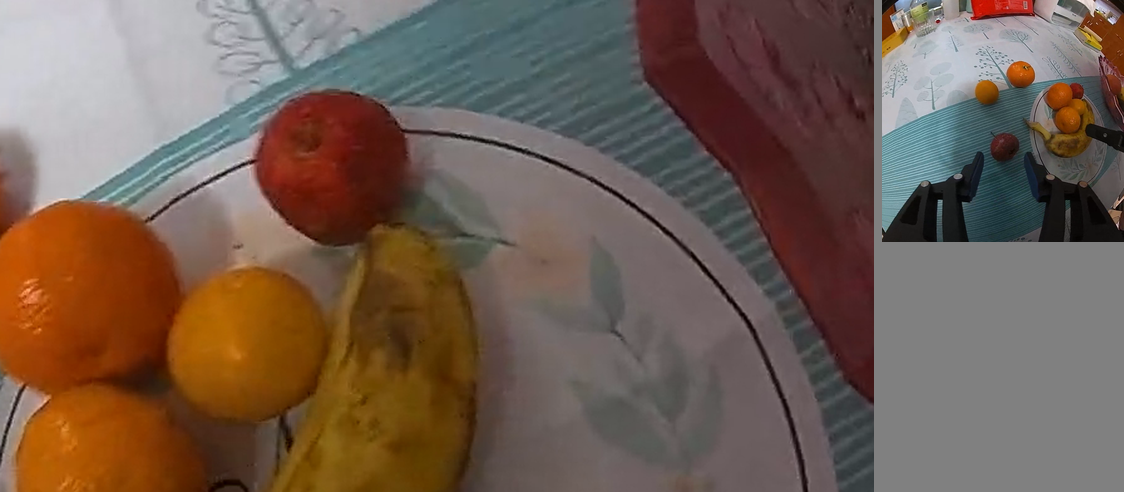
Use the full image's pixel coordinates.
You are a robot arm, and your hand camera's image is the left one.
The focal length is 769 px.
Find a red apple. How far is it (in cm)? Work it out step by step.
Position in the image: (332, 166)
Edges: (281, 219), (389, 111)
Span in pixels = √((389 - 281)² + (219 - 111)²) = 153 px
Real span ≈ 3.2 cm
Depth = focal length · real span / span in pixels = 769 · 3.2 / 153 = 16.1 cm
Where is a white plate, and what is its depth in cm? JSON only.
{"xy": [727, 373], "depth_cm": 14.5}
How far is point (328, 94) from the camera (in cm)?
15.7
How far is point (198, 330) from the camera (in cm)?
14.7
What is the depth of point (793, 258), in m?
0.082
